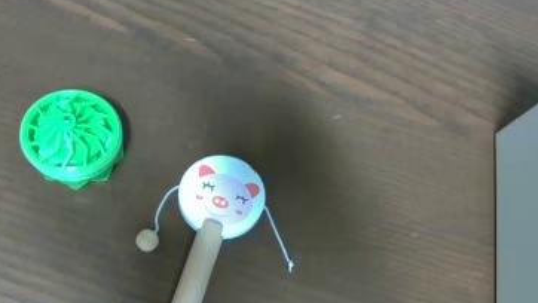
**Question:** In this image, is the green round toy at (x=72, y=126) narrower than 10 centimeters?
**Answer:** yes

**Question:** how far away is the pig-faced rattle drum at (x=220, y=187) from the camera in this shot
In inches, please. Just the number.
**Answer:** 11.0

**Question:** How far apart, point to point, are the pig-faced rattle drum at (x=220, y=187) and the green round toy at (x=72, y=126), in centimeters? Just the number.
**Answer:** 8.5

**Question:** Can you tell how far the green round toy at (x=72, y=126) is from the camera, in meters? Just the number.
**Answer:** 0.253

